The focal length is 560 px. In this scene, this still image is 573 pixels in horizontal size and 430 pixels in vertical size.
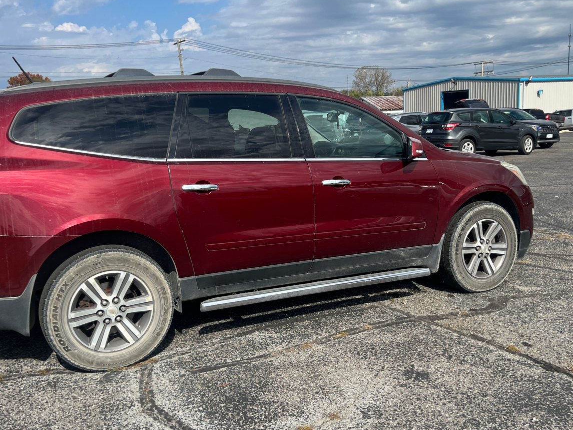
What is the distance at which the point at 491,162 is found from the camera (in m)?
5.06

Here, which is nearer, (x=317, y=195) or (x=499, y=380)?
(x=499, y=380)

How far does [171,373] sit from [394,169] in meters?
2.29

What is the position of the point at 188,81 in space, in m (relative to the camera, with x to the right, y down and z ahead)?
(-0.68, -0.93, 3.92)

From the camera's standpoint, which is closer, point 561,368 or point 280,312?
point 561,368

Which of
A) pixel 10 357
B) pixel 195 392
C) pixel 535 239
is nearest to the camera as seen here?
pixel 195 392

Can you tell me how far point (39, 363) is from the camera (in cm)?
374

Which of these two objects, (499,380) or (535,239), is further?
(535,239)

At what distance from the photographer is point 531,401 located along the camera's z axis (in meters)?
3.07

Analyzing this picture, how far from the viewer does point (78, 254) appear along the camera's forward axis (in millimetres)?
3468

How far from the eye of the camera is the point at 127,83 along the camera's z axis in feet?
12.3

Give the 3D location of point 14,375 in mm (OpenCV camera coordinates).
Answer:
(-1752, 1031, 3562)

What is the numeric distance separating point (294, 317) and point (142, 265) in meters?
1.38

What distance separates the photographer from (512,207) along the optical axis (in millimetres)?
5200

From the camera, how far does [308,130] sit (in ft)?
13.8

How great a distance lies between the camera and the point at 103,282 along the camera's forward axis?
3.56 m

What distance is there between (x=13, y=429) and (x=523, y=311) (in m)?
3.72

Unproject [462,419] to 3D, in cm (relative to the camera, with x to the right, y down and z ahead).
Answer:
(91, 106, 289)

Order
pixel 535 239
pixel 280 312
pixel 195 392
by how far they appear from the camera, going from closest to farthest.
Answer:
pixel 195 392 < pixel 280 312 < pixel 535 239

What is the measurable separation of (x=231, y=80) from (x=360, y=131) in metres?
1.09

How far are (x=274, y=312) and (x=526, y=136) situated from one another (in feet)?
65.0

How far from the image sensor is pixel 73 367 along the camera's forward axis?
11.9 feet

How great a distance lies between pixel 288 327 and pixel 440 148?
2.03 m
